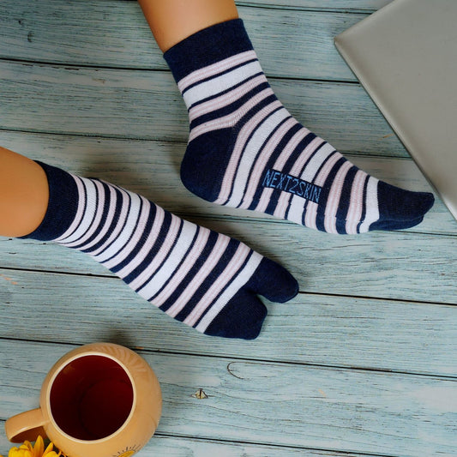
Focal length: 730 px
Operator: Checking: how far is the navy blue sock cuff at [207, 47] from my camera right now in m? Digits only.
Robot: 0.620
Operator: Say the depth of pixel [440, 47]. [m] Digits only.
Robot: 0.682
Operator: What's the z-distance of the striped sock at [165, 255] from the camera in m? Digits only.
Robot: 0.664
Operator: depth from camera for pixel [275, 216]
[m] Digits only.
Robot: 0.697
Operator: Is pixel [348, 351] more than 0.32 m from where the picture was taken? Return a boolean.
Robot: true
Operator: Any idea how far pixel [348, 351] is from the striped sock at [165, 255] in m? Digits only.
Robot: 0.194
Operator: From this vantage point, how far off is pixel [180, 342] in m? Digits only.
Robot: 0.694
